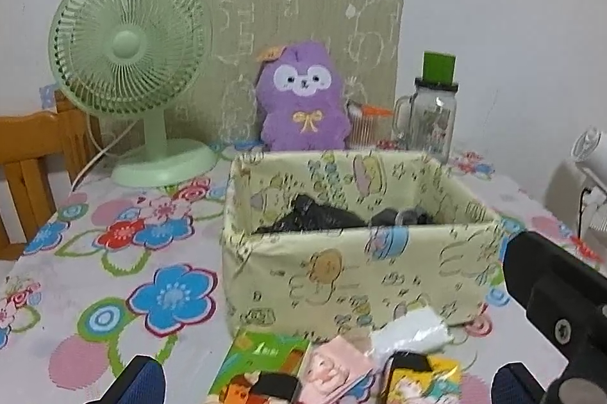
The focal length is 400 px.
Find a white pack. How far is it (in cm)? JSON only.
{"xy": [415, 331], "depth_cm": 27.0}
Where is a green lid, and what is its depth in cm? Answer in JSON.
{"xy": [440, 68], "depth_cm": 55.4}
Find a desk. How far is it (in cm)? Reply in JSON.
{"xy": [116, 312], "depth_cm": 30.8}
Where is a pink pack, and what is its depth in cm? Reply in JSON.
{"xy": [332, 369], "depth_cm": 25.5}
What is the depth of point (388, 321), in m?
0.29
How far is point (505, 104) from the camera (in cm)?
74.0
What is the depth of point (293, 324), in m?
0.27
